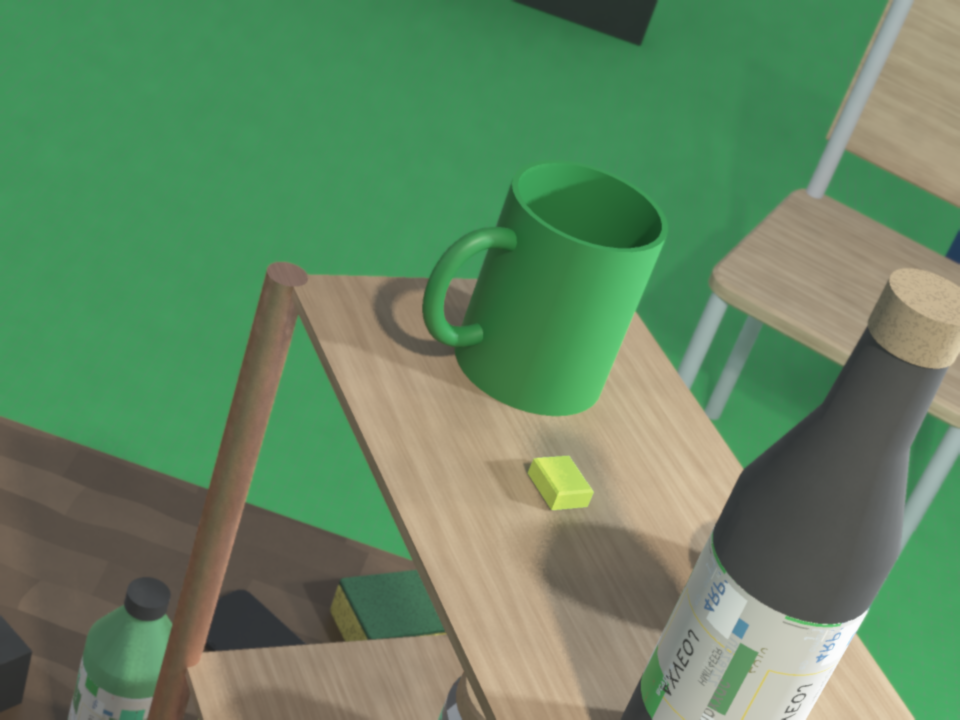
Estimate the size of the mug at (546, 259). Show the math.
Physical span ≈ 12.1 cm
Opposite edges: (490, 395), (585, 165)
Apparent span = √((585 - 490)² + (395 - 165)²) = 249 px
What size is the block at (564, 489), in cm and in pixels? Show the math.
Physical span ≈ 2.6 cm
Opposite edges: (545, 458), (576, 507)
Apparent span = √((576 - 545)² + (507 - 458)²) = 58 px
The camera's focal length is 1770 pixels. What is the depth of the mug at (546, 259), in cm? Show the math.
Distance from the camera = focal length × physical span / apparent span = 1770 × 12.1 / 249 = 86.0 cm
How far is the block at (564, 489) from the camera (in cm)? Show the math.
Distance from the camera = focal length × physical span / apparent span = 1770 × 2.6 / 58 = 79.3 cm
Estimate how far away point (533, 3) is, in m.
4.259
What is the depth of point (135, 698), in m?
1.233
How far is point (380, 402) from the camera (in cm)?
82.1
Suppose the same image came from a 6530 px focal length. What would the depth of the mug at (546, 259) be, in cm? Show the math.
Distance from the camera = focal length × physical span / apparent span = 6530 × 12.1 / 249 = 317.3 cm
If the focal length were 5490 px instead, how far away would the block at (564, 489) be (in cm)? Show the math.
Distance from the camera = focal length × physical span / apparent span = 5490 × 2.6 / 58 = 246.1 cm
